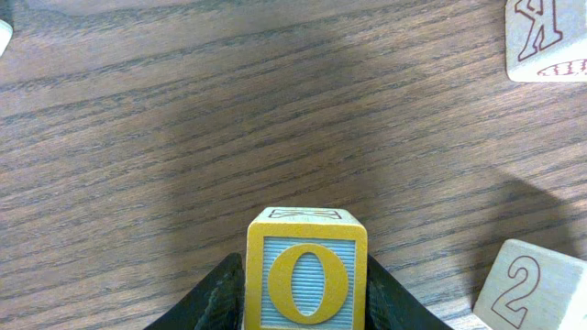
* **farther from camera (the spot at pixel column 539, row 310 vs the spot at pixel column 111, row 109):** spot at pixel column 111, row 109
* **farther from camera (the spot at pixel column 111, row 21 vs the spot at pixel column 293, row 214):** spot at pixel column 111, row 21
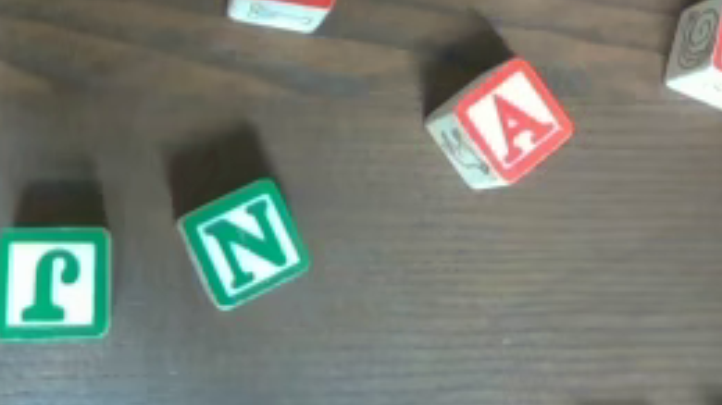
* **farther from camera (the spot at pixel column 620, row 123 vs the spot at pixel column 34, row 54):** spot at pixel column 620, row 123
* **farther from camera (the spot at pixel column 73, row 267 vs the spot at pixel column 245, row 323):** spot at pixel column 245, row 323
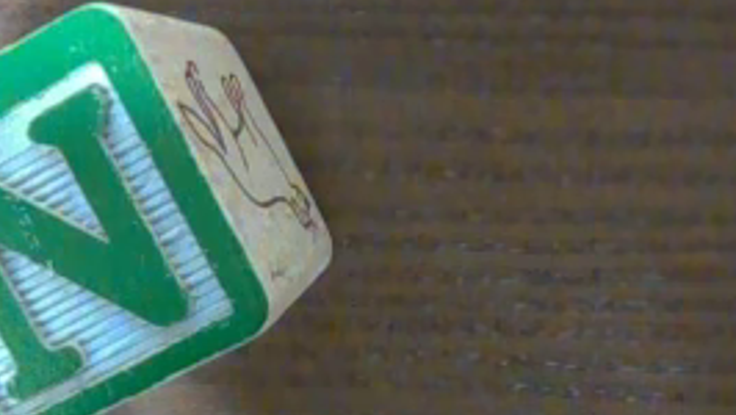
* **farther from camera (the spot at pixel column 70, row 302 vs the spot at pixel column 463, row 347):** spot at pixel column 463, row 347
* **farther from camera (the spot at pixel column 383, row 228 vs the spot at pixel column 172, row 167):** spot at pixel column 383, row 228
